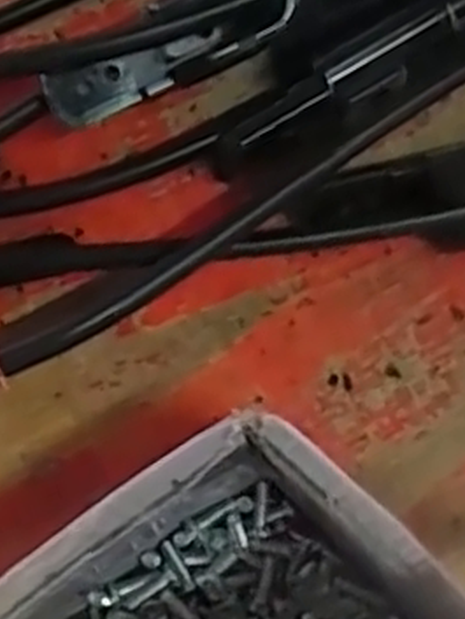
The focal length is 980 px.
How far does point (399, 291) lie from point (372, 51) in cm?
8.3

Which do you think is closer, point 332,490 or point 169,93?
point 332,490

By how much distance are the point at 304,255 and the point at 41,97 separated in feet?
0.34

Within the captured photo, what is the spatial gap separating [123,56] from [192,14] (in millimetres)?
27

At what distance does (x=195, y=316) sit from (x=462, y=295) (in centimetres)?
9.0

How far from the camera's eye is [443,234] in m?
0.33

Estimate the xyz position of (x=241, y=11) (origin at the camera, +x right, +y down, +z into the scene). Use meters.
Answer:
(0.003, -0.098, 0.317)

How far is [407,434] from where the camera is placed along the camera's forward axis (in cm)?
32.1

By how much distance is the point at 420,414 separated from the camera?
32.2 cm

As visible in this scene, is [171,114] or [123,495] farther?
[171,114]

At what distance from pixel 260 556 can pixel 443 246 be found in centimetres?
11.7

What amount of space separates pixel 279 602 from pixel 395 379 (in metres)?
0.08

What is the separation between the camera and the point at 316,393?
326mm

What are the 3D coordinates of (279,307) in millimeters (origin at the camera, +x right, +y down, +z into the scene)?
(16, -1, 332)

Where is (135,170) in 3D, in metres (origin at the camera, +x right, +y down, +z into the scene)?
(-0.032, -0.046, 0.326)

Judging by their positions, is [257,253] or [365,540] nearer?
[365,540]

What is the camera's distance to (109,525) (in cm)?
25.2

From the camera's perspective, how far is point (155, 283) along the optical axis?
302 millimetres

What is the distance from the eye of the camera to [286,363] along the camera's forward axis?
0.33 metres

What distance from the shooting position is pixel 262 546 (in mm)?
295

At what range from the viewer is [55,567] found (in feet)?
0.82
